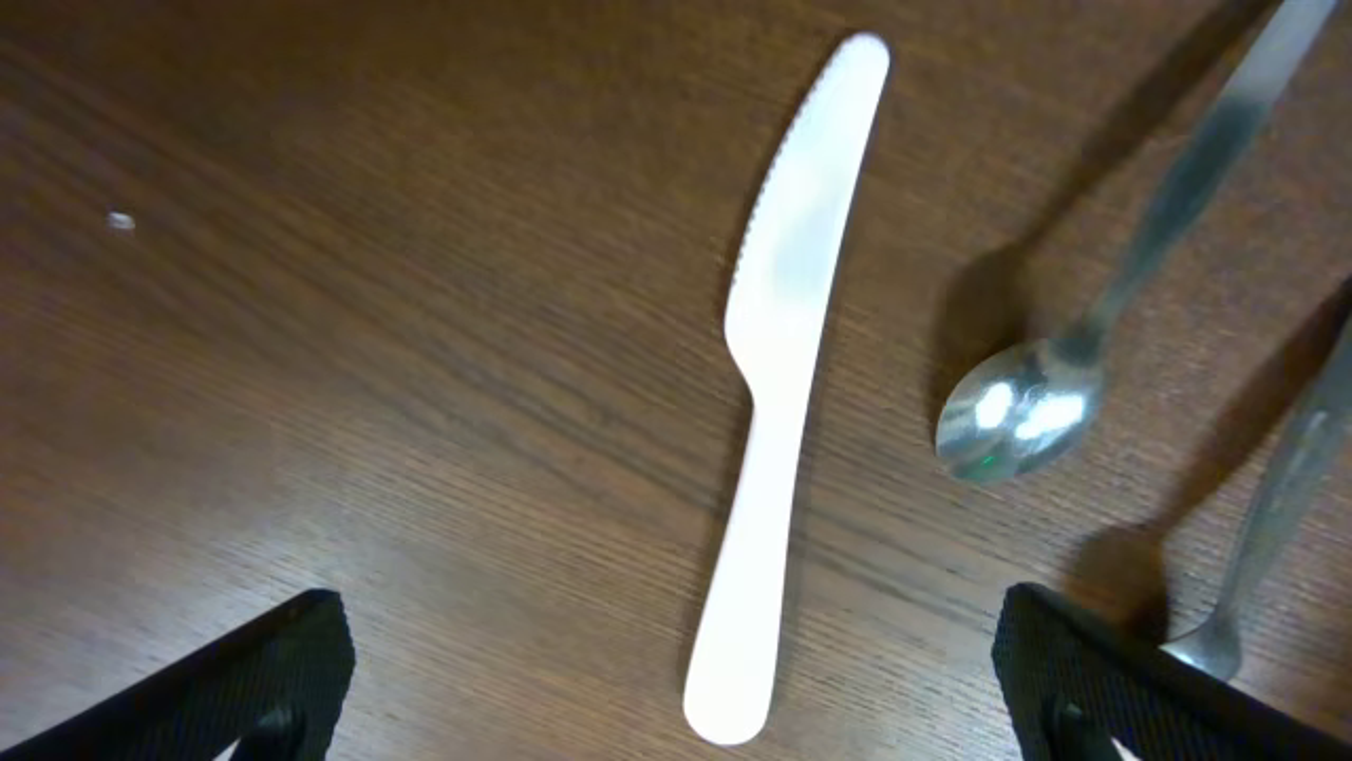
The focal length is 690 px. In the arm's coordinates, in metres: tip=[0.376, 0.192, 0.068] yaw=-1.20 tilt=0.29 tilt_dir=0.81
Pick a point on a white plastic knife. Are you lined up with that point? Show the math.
White plastic knife: pixel (772, 402)
Spot straight below the gripper: (713, 459)
Gap right in the picture ~ 0.013 m
Gap up in the picture ~ 0.015 m
Picture right, in the arm's axes = (cos(yaw), sin(yaw)) = (cos(-1.20), sin(-1.20)) = (0.362, -0.932)
Picture up, in the arm's axes = (-sin(yaw), cos(yaw)) = (0.932, 0.362)
Move = gap right * picture right + gap up * picture up = 0.013 * (0.362, -0.932) + 0.015 * (0.932, 0.362) = (0.019, -0.007) m
New position = tip + move = (0.376, 0.192) + (0.019, -0.007) = (0.395, 0.185) m
Distance to move = sqrt(0.019**2 + (-0.007)**2) = 0.02025 m
Lined up (within 0.02 m)? 0.02025 >= 0.02, so no
